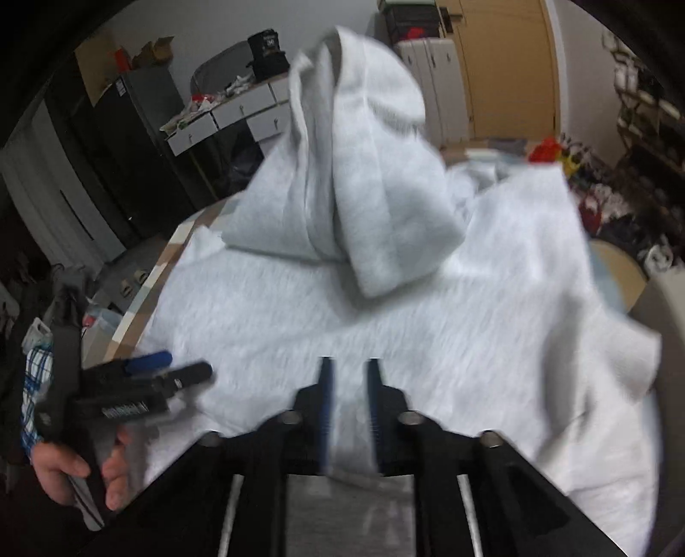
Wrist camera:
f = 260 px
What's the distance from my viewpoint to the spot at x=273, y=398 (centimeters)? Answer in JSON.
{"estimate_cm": 18.2}

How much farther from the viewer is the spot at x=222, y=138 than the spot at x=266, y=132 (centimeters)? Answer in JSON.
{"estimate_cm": 24.7}

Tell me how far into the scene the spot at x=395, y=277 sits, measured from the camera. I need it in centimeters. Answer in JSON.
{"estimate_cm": 18.6}

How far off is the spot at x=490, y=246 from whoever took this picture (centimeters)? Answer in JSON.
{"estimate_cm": 18.8}

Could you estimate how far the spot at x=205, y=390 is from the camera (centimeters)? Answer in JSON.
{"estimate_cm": 20.1}

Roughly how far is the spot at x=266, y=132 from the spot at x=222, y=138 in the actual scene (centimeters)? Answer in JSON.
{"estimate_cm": 53.5}

